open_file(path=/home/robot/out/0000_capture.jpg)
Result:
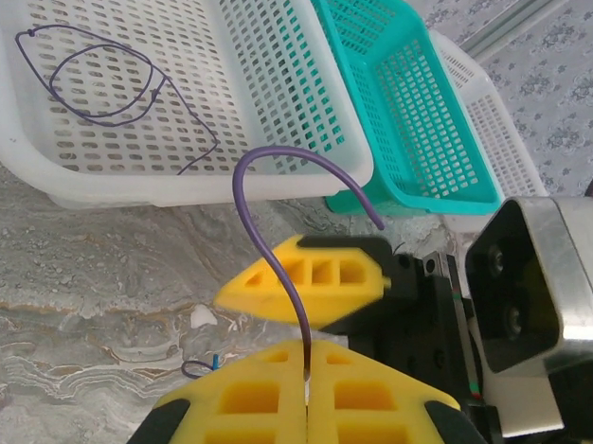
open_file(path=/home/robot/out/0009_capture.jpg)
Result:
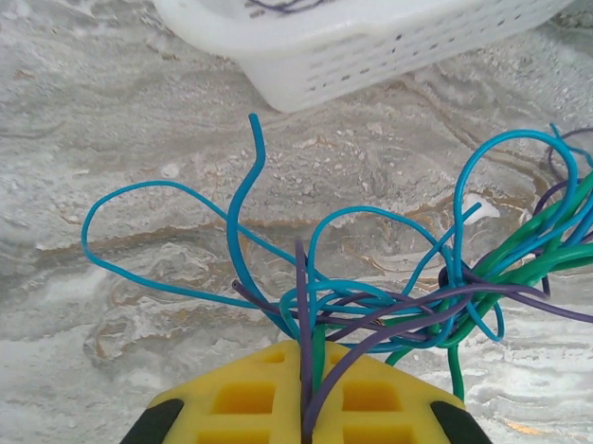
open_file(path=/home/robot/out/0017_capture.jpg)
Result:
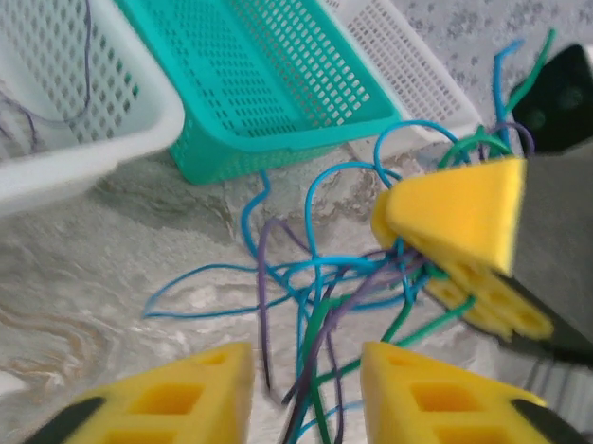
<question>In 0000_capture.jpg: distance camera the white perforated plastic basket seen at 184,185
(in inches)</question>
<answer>The white perforated plastic basket seen at 184,185 sits about 7.8 inches away.</answer>
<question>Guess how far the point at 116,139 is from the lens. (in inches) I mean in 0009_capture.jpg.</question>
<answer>Roughly 9.0 inches from the viewpoint.</answer>
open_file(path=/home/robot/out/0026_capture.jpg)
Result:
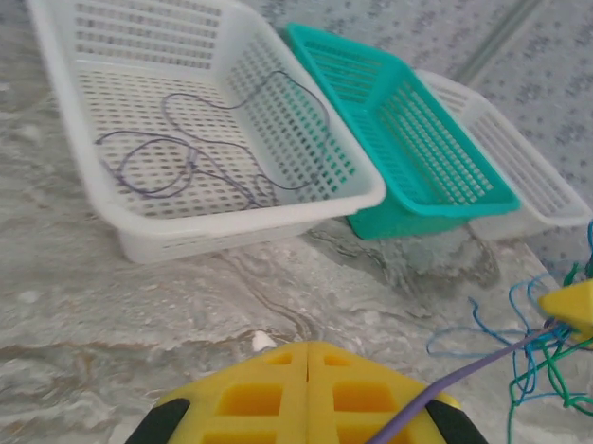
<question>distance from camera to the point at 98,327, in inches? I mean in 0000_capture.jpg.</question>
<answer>Estimated at 9.5 inches.</answer>
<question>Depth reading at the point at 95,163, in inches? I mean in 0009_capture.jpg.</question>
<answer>8.9 inches.</answer>
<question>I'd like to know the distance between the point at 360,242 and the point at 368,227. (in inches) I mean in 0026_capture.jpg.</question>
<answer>Best guess: 1.1 inches.</answer>
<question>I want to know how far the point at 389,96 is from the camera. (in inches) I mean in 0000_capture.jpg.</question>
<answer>Maybe 23.6 inches.</answer>
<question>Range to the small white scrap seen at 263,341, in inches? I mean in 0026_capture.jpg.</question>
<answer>About 12.8 inches from the camera.</answer>
